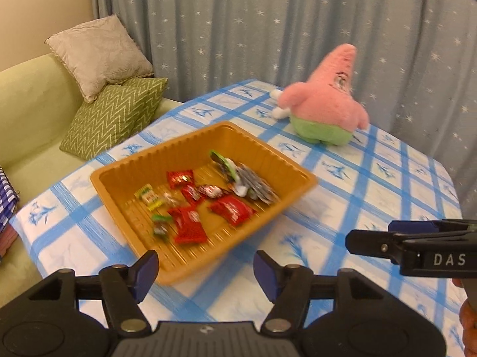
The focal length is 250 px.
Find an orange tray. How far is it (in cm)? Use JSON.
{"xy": [116, 181], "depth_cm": 36.1}
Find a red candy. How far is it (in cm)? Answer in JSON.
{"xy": [176, 178], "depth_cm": 40.8}
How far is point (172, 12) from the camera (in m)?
0.923
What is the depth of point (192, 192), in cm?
38.0
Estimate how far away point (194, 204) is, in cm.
38.0
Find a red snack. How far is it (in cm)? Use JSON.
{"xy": [185, 217], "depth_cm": 33.7}
